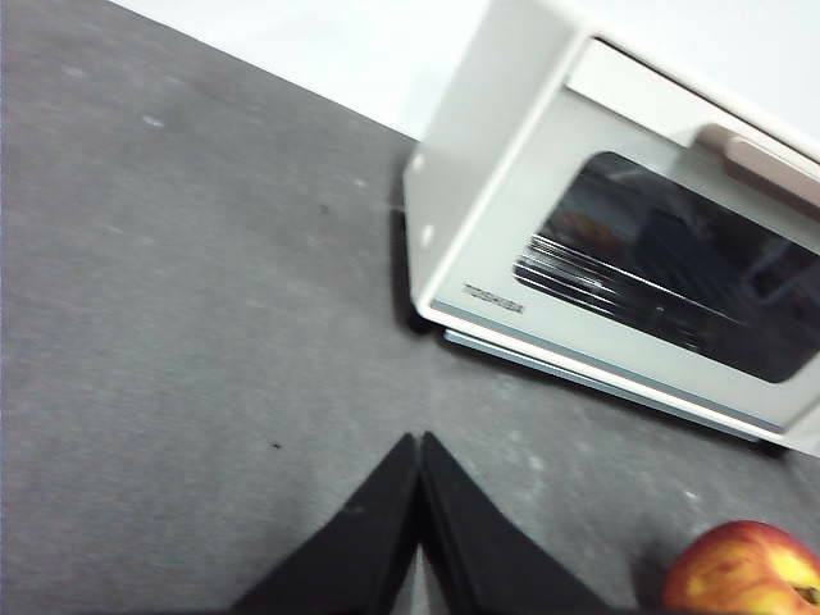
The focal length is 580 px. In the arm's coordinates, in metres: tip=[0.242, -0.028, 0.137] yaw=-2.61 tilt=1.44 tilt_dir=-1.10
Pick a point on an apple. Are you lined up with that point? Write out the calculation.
Apple: at (745, 579)
Going straight down, the gripper lands: below the picture
Error right in the picture ≈ 0.179 m
Error up in the picture ≈ 0.066 m
Picture right, in the arm's axes = (cos(yaw), sin(yaw)) = (cos(-2.61), sin(-2.61)) = (-0.862, -0.507)
Picture up, in the arm's axes = (-sin(yaw), cos(yaw)) = (0.507, -0.862)
Move = error right × picture right + error up × picture up = 0.179 × (-0.862, -0.507) + 0.066 × (0.507, -0.862) = (-0.121, -0.148) m
Goal = tip + move = (0.242, -0.028) + (-0.121, -0.148) = (0.121, -0.176) m
Distance to move = √((-0.121)² + (-0.148)²) = 0.191 m
Lined up (within 0.02 m)? 0.191 ≥ 0.02, so no
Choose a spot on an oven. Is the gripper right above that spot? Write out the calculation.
Oven: at (615, 244)
Going straight down, the gripper lands: below the picture
Error right in the picture ≈ 0.118 m
Error up in the picture ≈ 0.214 m
Picture right, in the arm's axes = (cos(yaw), sin(yaw)) = (cos(-2.61), sin(-2.61)) = (-0.862, -0.507)
Picture up, in the arm's axes = (-sin(yaw), cos(yaw)) = (0.507, -0.862)
Move = error right × picture right + error up × picture up = 0.118 × (-0.862, -0.507) + 0.214 × (0.507, -0.862) = (0.007, -0.244) m
Goal = tip + move = (0.242, -0.028) + (0.007, -0.244) = (0.249, -0.272) m
Distance to move = √(0.007² + (-0.244)²) = 0.244 m
Lined up (within 0.02 m)? 0.244 ≥ 0.02, so no
